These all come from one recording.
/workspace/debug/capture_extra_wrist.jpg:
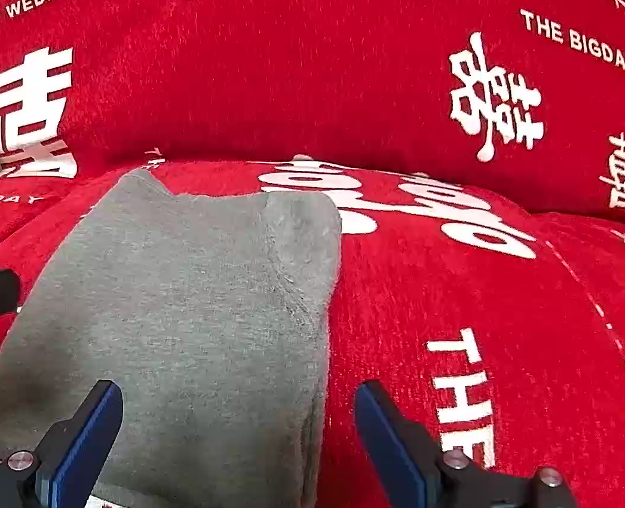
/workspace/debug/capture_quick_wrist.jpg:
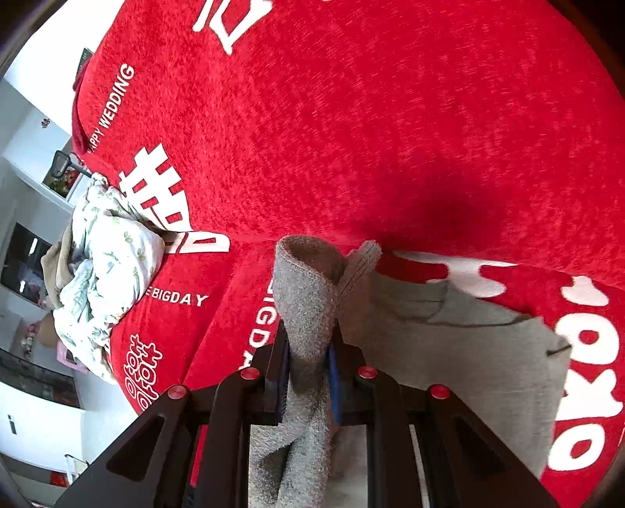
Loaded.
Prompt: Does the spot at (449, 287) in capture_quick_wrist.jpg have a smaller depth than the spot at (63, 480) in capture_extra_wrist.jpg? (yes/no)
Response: no

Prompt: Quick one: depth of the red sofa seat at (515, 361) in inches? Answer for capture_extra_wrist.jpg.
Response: 9.3

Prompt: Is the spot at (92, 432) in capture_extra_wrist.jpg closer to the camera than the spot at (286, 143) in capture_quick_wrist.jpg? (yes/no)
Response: yes

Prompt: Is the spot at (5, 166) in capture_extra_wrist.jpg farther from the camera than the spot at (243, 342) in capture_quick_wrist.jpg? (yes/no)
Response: yes

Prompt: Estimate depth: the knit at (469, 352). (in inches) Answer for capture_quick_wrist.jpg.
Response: 7.5

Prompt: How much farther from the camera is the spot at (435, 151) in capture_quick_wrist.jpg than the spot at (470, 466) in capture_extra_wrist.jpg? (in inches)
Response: 2.6

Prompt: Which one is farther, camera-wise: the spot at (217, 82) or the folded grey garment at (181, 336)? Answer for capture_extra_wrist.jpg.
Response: spot at (217, 82)

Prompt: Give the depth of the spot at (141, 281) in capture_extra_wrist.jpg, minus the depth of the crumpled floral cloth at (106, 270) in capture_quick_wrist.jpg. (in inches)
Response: -11.8

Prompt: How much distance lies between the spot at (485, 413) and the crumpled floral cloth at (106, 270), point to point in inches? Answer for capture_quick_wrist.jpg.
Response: 32.7

